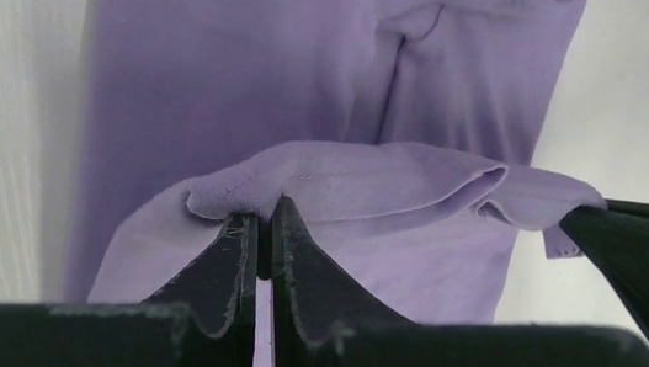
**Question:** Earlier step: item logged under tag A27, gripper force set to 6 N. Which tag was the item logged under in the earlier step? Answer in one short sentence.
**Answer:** The item was logged under tag A27.

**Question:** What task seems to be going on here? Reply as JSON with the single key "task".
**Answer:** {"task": "folding or straightening fabric"}

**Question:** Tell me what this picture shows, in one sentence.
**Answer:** Black gripper jaws are at a rumpled, partly folded piece of purple fabric lying on a whitish surface.

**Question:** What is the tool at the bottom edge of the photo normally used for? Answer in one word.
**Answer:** Gripping

**Question:** How much distance separates the camera from the hem near [354, 177]?
**Answer:** 18.0 centimeters.

